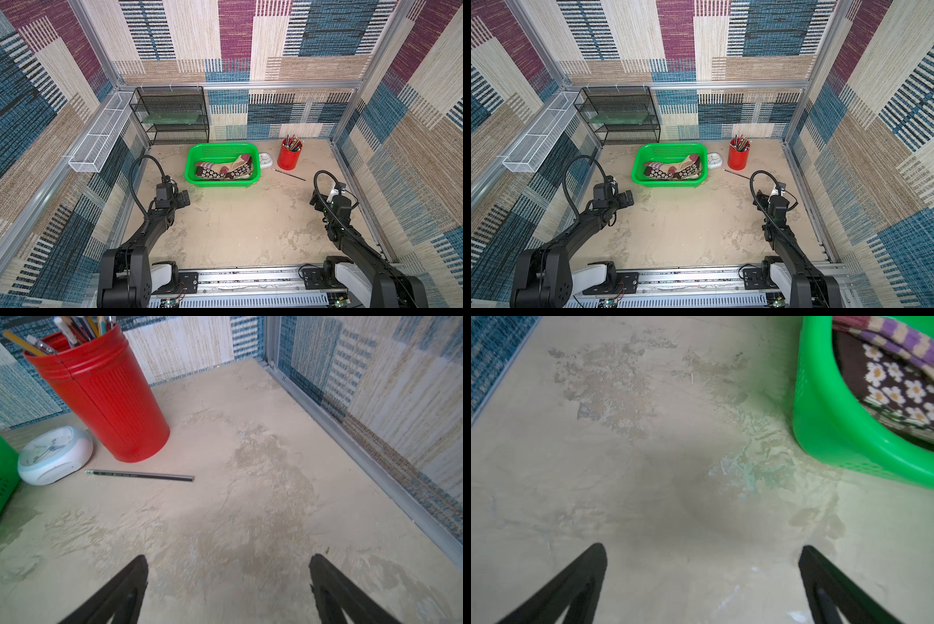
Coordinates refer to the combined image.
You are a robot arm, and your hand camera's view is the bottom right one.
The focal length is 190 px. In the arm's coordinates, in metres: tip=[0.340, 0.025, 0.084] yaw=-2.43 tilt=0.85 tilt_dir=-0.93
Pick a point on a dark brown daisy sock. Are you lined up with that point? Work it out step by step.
Dark brown daisy sock: pixel (908, 398)
Going straight down, the gripper lands at: (703, 545)
Error right in the image ≈ 0.172 m
Error up in the image ≈ 0.106 m
Image right, in the arm's axes = (cos(yaw), sin(yaw)) = (cos(-2.43), sin(-2.43)) = (-0.757, -0.653)
Image up, in the arm's axes = (-sin(yaw), cos(yaw)) = (0.653, -0.757)
Move = error right * image right + error up * image up = 0.172 * (-0.757, -0.653) + 0.106 * (0.653, -0.757) = (-0.061, -0.193) m
Target = tip + move = (0.340, 0.025) + (-0.061, -0.193) = (0.279, -0.168) m
Distance to move = sqrt((-0.061)^2 + (-0.193)^2) = 0.202 m
Lined up (within 0.02 m)? 0.202 >= 0.02, so no
